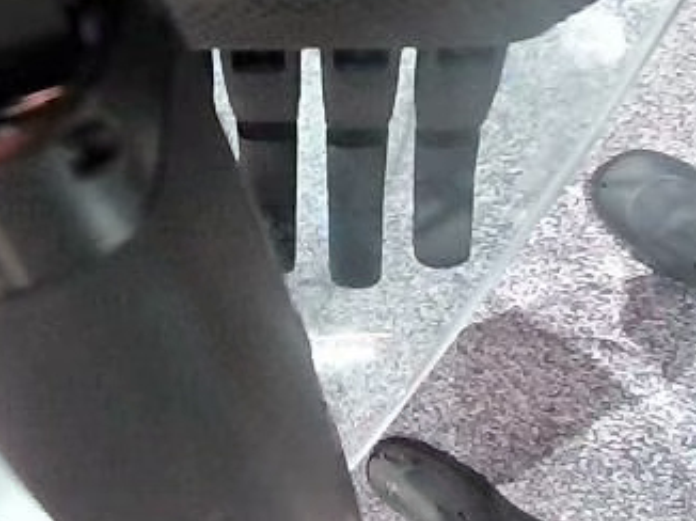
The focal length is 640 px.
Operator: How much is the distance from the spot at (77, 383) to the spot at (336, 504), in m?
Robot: 0.048 m
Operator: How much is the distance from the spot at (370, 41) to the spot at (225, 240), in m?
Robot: 0.031 m
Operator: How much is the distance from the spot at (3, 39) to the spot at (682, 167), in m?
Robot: 0.566 m
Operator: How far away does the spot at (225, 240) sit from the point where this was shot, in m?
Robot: 0.069 m
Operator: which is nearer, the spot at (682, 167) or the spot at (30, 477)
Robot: the spot at (30, 477)
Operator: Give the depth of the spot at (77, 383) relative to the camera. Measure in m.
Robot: 0.065 m
